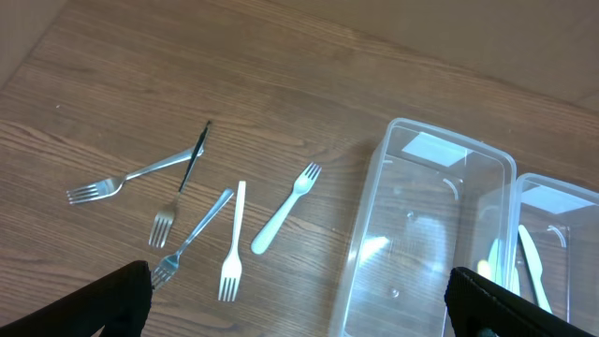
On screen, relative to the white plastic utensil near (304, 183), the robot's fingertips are lower.
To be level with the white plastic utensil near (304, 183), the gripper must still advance 34 cm.
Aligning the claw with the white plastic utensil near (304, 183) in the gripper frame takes 1 cm to the right and 15 cm down.
